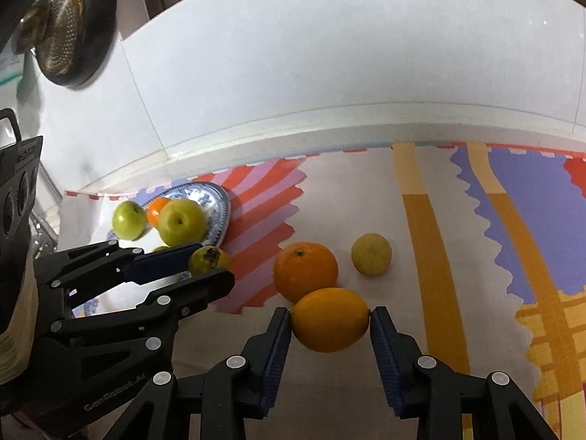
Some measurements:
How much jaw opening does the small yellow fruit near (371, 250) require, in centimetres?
2.7
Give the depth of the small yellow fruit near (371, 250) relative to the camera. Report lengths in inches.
6.4
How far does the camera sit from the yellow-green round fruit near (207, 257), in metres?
0.140
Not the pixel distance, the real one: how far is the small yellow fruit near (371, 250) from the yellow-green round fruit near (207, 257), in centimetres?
10.2
